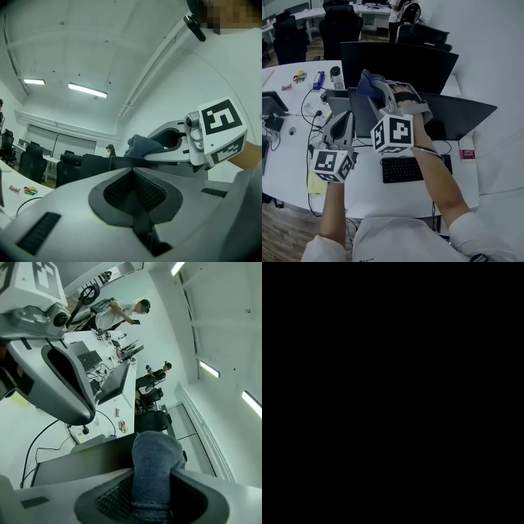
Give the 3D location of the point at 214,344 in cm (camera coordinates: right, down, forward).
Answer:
(262.8, -174.2, 281.0)

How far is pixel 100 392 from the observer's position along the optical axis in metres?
0.913

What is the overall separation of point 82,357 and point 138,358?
3676mm

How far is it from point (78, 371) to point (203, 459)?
3676 millimetres

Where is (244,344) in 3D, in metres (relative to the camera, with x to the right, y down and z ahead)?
(2.427, -1.276, 1.531)

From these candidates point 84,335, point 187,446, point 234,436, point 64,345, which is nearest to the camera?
point 64,345

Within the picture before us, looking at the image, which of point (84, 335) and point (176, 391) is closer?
point (84, 335)

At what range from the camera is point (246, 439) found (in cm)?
160.6

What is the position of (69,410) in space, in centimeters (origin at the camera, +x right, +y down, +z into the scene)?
(-5.8, 1.4, 9.6)

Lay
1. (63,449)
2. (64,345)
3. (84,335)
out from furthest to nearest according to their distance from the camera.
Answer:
(84,335) > (63,449) > (64,345)

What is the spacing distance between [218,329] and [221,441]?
3242 millimetres

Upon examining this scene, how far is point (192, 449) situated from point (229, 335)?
3587 millimetres

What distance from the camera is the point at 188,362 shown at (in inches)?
169.23

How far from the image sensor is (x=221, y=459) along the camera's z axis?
1.625 meters

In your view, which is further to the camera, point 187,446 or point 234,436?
point 187,446

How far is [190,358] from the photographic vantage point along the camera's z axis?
4.197 metres

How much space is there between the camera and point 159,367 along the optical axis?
444.8 cm

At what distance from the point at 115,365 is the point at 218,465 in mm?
3276

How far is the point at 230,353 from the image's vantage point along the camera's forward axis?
2145 mm

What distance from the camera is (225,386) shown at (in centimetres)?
278.3

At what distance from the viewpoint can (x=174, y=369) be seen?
4479 mm

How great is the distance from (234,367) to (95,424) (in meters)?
3.538
